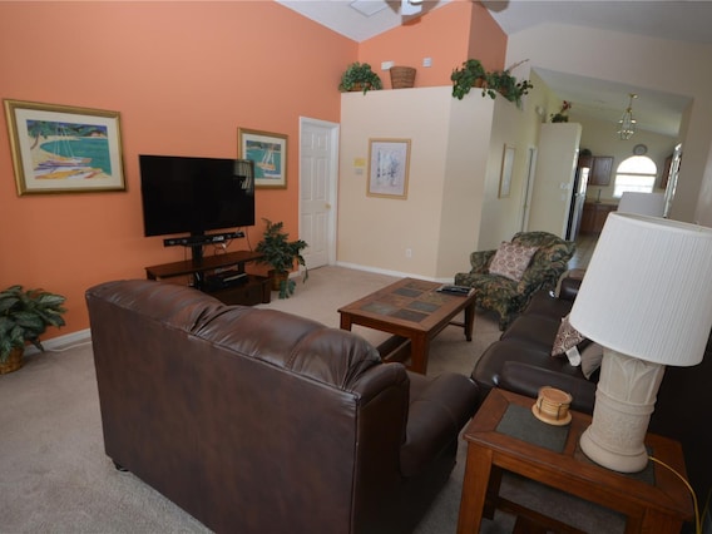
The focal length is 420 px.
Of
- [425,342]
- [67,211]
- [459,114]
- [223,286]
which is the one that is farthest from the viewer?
[459,114]

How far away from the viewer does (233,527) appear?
1.48 m

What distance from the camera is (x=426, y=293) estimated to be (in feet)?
11.4

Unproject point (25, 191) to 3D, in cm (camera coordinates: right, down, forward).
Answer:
(-228, -52, 296)

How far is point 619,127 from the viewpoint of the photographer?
10.1 metres

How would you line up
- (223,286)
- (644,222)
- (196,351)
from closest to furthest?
1. (644,222)
2. (196,351)
3. (223,286)

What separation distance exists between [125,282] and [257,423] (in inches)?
33.9

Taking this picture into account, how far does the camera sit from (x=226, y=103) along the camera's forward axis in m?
4.33

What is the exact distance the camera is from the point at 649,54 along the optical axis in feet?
17.2

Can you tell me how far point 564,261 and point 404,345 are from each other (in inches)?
73.4

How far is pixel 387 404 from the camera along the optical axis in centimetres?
115

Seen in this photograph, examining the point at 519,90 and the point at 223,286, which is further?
the point at 519,90

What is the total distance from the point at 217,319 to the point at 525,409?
3.67ft

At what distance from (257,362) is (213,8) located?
4.02m

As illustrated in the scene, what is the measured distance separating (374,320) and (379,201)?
10.5 feet

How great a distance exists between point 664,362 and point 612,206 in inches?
437

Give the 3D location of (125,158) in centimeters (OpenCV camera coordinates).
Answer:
(-190, -90, 354)

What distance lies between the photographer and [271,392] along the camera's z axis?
1.20 meters

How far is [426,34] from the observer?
5427 millimetres

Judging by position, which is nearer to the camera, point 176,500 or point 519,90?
point 176,500

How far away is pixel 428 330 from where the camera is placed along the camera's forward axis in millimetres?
2698

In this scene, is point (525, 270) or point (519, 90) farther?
point (519, 90)

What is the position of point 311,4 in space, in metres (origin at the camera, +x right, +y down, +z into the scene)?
(-0.50, -2.97, 4.82)
